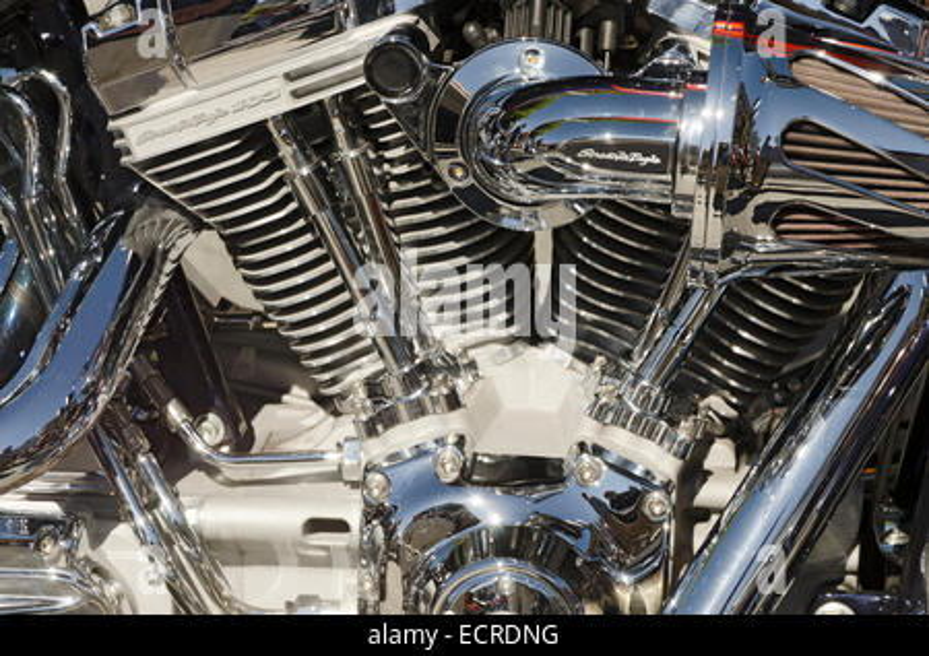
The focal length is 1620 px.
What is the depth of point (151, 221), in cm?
110.4
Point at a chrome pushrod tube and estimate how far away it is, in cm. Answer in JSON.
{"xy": [341, 248], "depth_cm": 108.3}
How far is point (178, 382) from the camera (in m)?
1.212
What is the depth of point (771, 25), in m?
0.934
